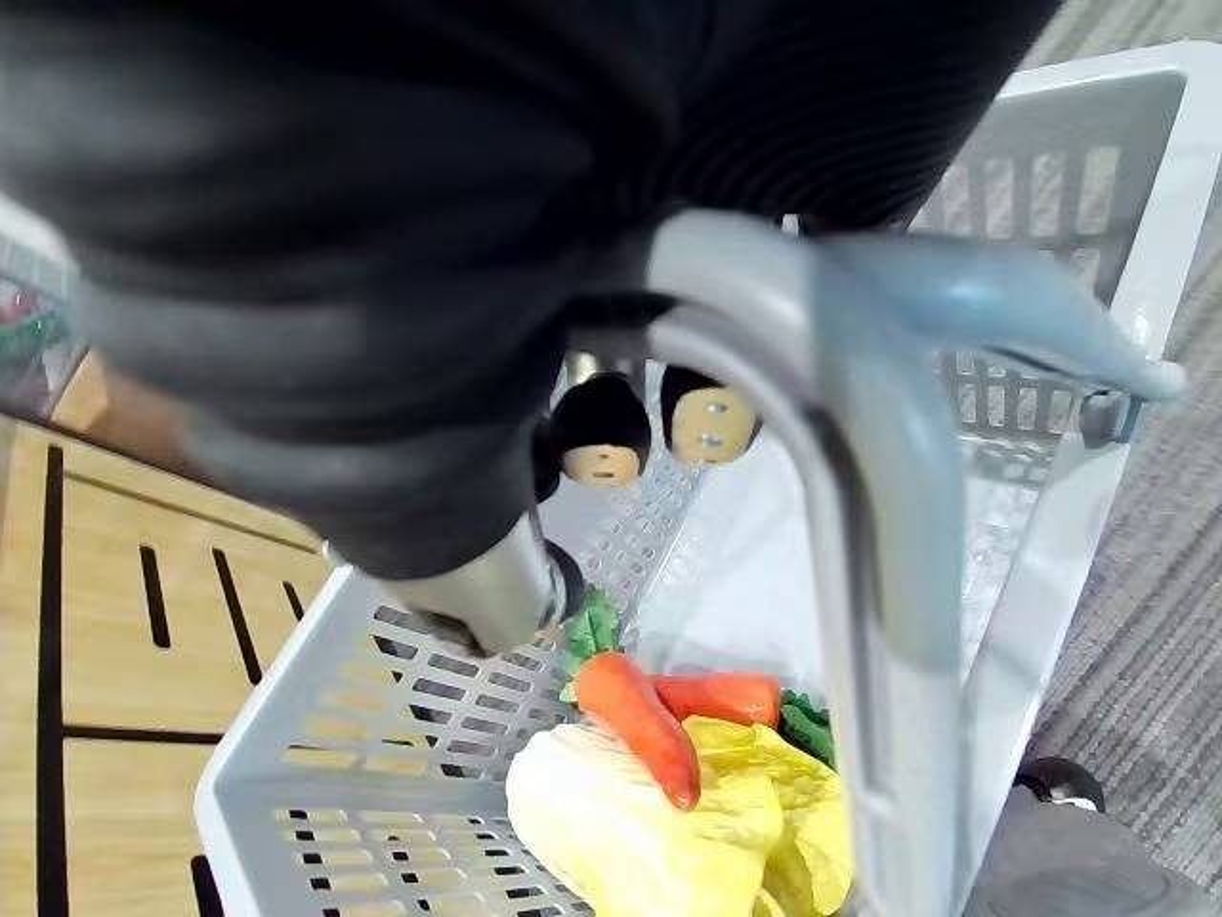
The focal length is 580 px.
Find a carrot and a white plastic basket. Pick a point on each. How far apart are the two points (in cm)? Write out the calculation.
Carrot: pixel (634, 702), depth ≈ 30.6 cm
White plastic basket: pixel (379, 730), depth ≈ 30.3 cm
Difference in the image plane ≈ 13.5 cm
Depth difference = 30.6 - 30.3 = 0.3 cm
Straight-line distance = sqrt(difference in the image plane^2 + depth difference^2) = sqrt(13.5^2 + 0.3^2) = 13.5 cm
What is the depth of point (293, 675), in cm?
27.1
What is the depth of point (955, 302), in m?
0.065
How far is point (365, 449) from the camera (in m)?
0.061
